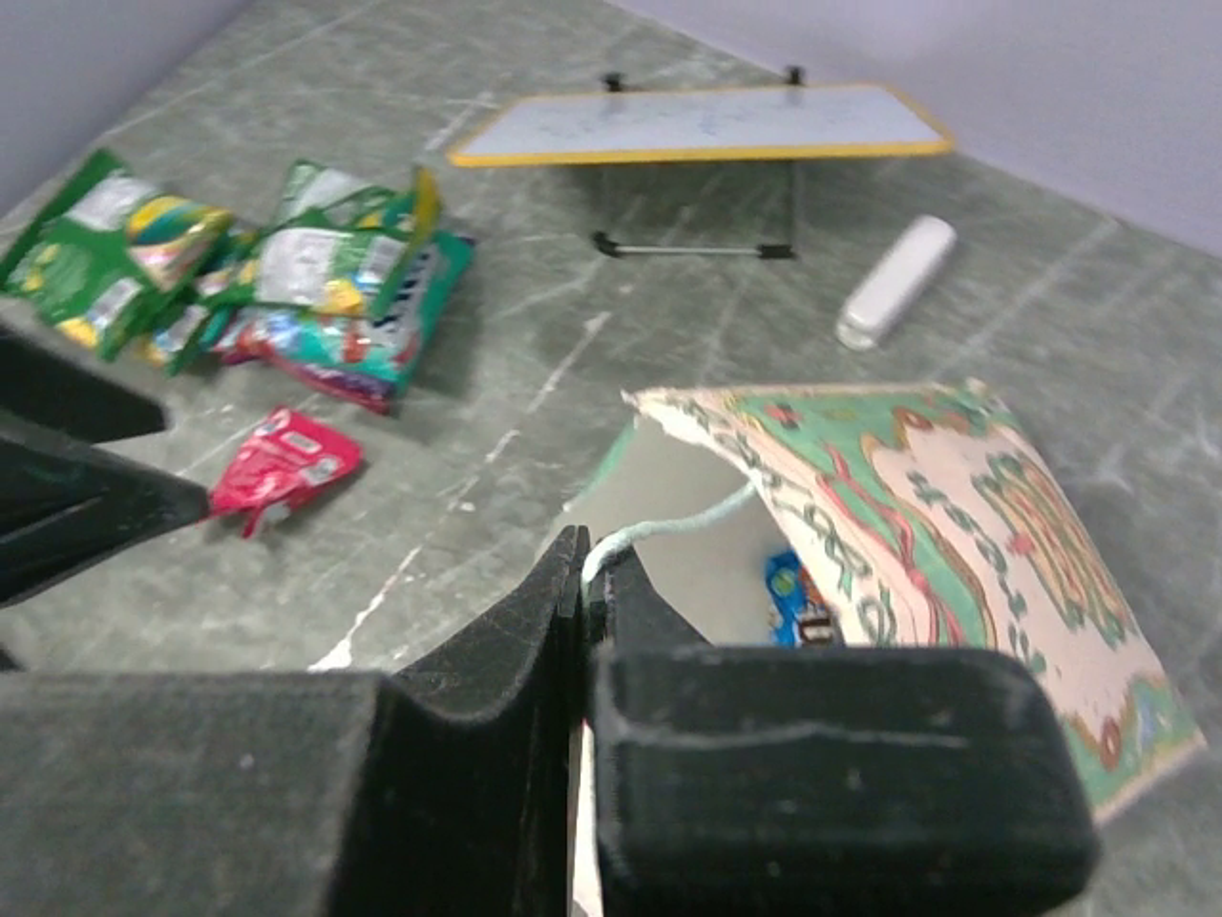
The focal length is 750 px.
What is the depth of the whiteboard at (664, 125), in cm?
49.0
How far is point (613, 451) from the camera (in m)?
0.507
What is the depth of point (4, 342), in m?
0.297
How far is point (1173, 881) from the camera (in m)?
0.397
